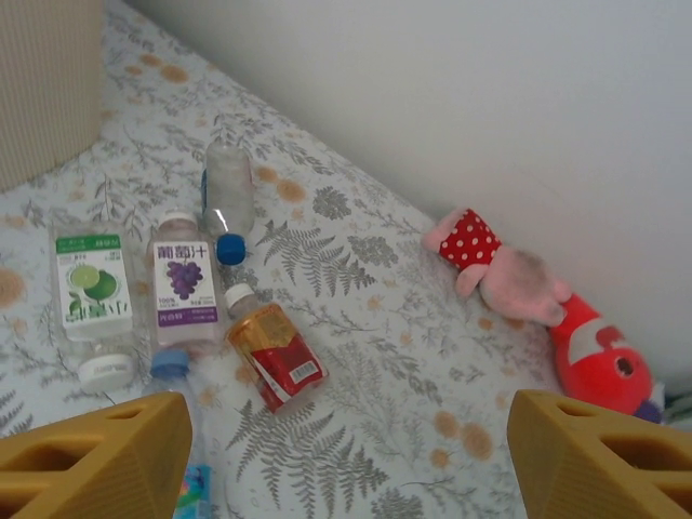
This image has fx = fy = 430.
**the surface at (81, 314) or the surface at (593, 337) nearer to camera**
the surface at (81, 314)

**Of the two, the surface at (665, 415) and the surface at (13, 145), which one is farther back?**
the surface at (665, 415)

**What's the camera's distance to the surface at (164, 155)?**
54.2 centimeters

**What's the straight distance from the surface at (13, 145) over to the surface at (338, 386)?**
39.9 centimeters

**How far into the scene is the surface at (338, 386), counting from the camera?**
45.1 centimeters

